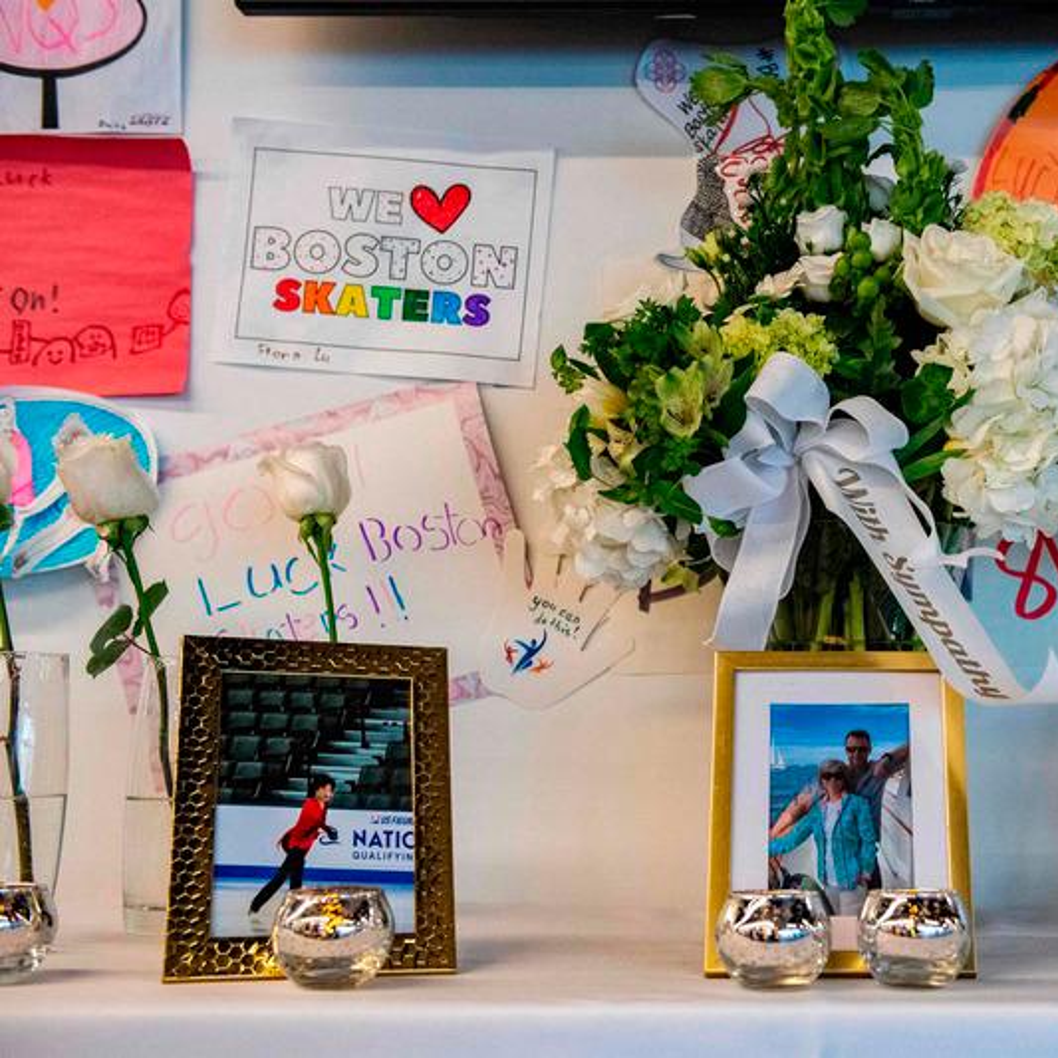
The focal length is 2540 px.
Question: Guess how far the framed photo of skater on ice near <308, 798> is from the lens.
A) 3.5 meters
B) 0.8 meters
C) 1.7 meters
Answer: C

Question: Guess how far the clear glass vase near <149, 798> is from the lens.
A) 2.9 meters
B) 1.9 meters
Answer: B

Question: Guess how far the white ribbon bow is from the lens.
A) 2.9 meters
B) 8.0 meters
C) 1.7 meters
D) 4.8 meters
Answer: C

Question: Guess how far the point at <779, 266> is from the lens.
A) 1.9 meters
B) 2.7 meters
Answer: A

